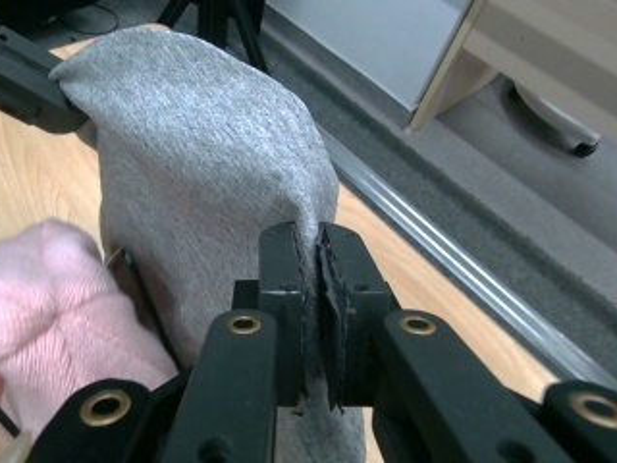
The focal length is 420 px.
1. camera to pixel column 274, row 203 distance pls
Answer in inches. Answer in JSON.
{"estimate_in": 4.2}
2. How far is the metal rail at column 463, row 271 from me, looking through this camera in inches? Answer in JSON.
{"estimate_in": 46.7}
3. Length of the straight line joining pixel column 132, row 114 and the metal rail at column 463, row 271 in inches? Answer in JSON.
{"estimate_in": 46.3}
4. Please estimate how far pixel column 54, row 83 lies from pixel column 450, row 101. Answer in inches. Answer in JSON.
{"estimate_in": 62.1}
